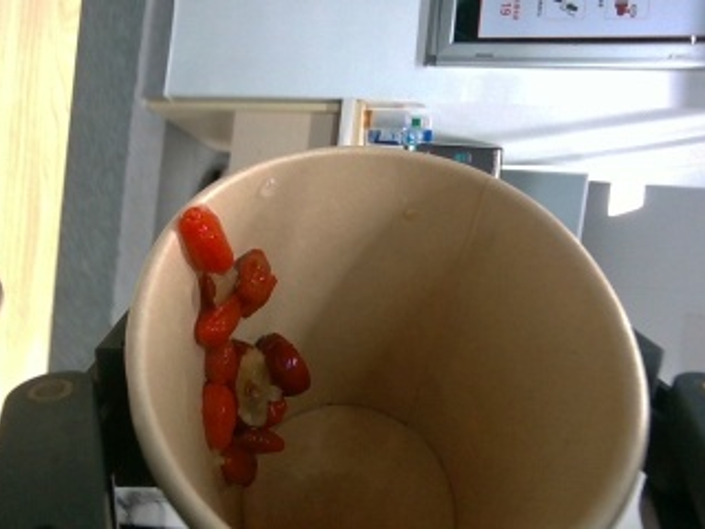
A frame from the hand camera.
Input: I want to know how far the point at (131, 195) is from the camera. Measure in feet. Round it. Reply in plain English.
Output: The point at (131, 195) is at a depth of 5 feet.
Input: Report the depth value at the point at (576, 34). Measure in feet. Round it. Reply in plain English.
Output: In camera coordinates, the point at (576, 34) has a depth of 4 feet.
Input: How far does the camera sit from the point at (673, 309)? Measure in feet. Round it. Reply in plain English.
Output: The camera is separated from the point at (673, 309) by 7 feet.
Input: How far is the point at (188, 47) from where the picture was taken? Measure in feet. Round it. Reply in plain English.
Output: The camera sees the point at (188, 47) at a depth of 5 feet.
Input: Depth-wise, the point at (256, 232) or the point at (84, 261): which comes first? Reply in plain English.
Output: Between the point at (256, 232) and the point at (84, 261), the one more in the foreground is the point at (256, 232).
Input: Is the point at (192, 305) in excess of 0.2 feet from the lens? Reply YES or NO.
Output: YES
Input: What is the distance between the point at (131, 195) and the point at (192, 305), measured point to point? Measure in feet. Round it. Reply in plain English.
Output: As the crow flies, the point at (131, 195) to the point at (192, 305) is 5 feet.
